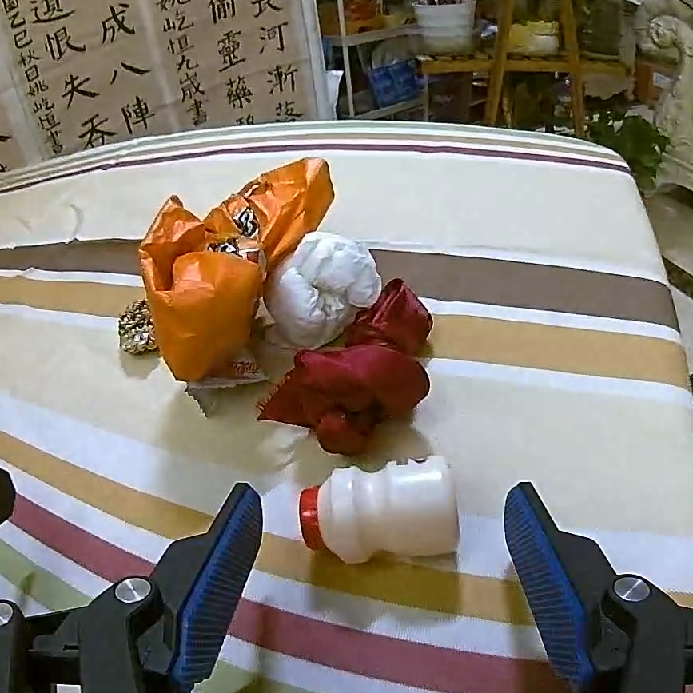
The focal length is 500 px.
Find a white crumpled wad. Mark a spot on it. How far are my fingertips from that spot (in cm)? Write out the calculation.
Where the fingertips would meet: pixel (389, 507), depth ≈ 12.9 cm
White crumpled wad: pixel (323, 294), depth ≈ 16.6 cm
Ahead = object depth - fingertip depth = 16.6 - 12.9 = 3.7 cm
Right of the fingertips ≈ -2.2 cm
Down from the fingertips ≈ -6.3 cm
Distance = √(ahead² + right² + down²) = √(3.7² + (-2.2)² + (-6.3)²) = 7.6 cm
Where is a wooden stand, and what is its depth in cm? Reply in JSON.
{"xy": [506, 17], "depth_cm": 88.4}
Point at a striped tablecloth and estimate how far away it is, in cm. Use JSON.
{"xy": [63, 350], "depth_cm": 20.1}
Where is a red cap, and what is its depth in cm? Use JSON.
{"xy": [311, 518], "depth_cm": 12.0}
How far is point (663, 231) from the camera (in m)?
1.29
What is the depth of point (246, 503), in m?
0.11
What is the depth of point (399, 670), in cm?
10.7
